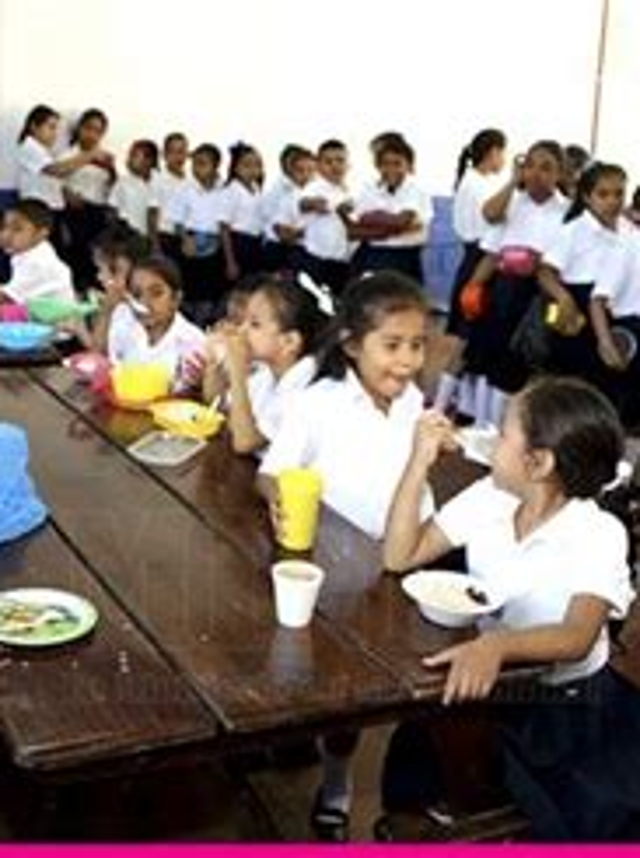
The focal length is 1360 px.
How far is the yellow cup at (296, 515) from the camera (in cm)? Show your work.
Edge pixels: (299, 467), (299, 552)
True size ≈ 14.4 cm
Size in the image = 552 − 467 = 85 px
Distance from the camera = focal length × true size / size in the image = 1360 × 14.4 / 85 = 230.4 cm
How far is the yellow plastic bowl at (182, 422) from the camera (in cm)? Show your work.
Edge pixels: (149, 410), (222, 425)
True size ≈ 16.7 cm
Size in the image = √((222 − 149)² + (425 − 410)²) = 75 px
Distance from the camera = focal length × true size / size in the image = 1360 × 16.7 / 75 = 302.8 cm
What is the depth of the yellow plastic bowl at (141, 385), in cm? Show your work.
Edge pixels: (110, 382), (174, 382)
True size ≈ 15.4 cm
Size in the image = 174 − 110 = 64 px
Distance from the camera = focal length × true size / size in the image = 1360 × 15.4 / 64 = 327.2 cm
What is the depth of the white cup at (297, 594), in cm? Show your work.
Edge pixels: (297, 559), (297, 629)
True size ≈ 10.2 cm
Size in the image = 629 − 559 = 70 px
Distance from the camera = focal length × true size / size in the image = 1360 × 10.2 / 70 = 198.2 cm
